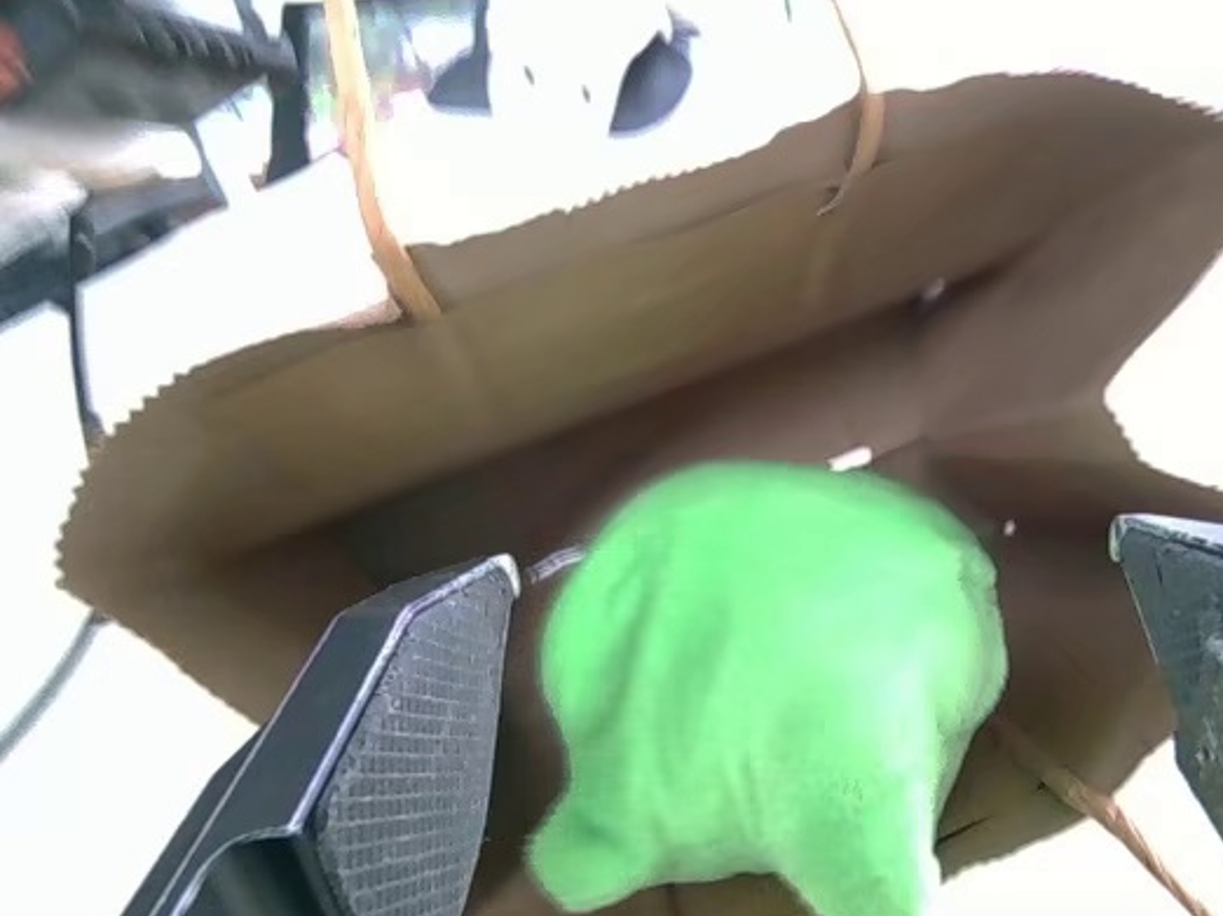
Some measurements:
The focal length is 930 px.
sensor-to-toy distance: 15.0cm
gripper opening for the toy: 7.9cm
